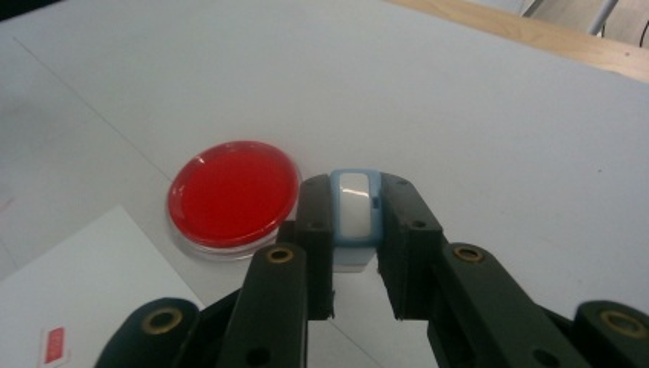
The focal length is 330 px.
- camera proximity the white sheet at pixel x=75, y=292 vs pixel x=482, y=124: white sheet at pixel x=75, y=292
